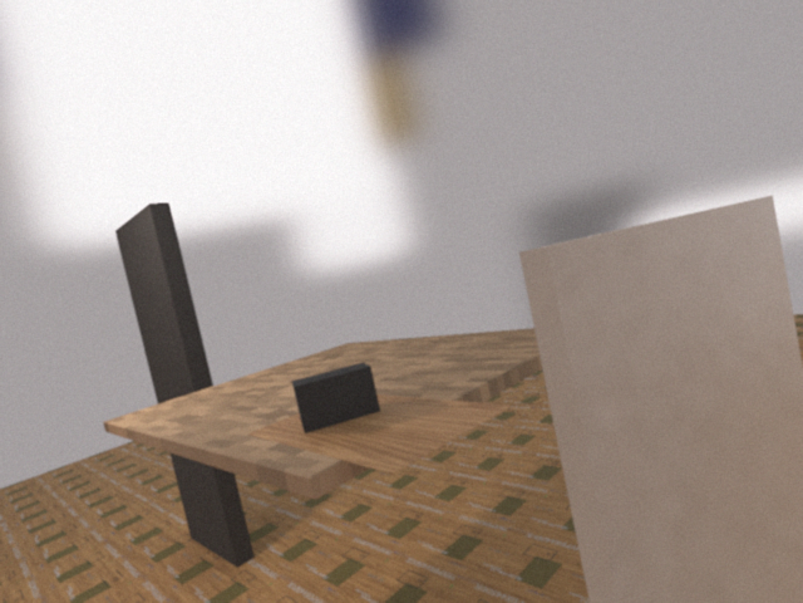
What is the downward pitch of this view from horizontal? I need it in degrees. 3 degrees
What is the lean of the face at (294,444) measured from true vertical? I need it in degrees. 89 degrees
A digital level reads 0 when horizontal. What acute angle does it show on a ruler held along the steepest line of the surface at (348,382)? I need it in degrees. 90 degrees
